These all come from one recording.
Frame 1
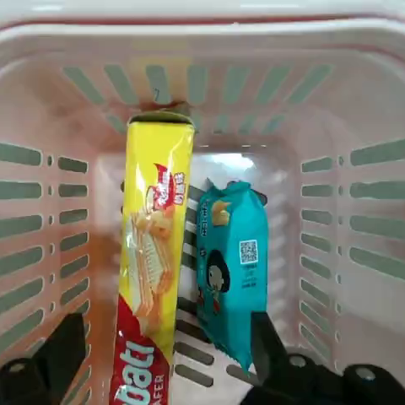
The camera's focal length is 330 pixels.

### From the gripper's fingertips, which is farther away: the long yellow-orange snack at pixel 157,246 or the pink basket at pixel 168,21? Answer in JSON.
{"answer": "pink basket"}

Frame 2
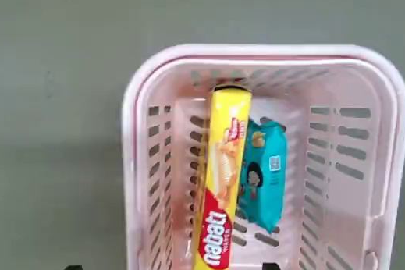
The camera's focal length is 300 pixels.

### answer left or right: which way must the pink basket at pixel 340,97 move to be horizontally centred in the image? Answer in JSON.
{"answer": "left"}

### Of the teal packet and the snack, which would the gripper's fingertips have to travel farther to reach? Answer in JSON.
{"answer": "teal packet"}

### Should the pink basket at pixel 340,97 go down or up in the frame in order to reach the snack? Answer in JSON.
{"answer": "down"}

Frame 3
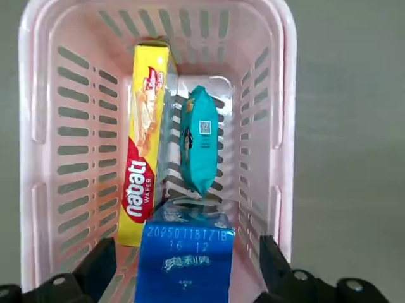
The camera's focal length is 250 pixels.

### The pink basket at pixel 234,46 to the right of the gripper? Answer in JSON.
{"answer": true}

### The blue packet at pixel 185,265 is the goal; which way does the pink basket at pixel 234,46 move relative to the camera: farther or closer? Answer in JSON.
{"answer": "closer"}

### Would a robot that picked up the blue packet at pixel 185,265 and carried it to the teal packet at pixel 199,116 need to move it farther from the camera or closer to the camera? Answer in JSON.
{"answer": "farther"}

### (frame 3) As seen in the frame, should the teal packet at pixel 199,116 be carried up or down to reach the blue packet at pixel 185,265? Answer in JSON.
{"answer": "down"}

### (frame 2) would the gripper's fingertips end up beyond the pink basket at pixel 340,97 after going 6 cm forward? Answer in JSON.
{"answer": false}

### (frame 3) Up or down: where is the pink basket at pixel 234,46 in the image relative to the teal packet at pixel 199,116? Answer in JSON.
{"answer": "up"}

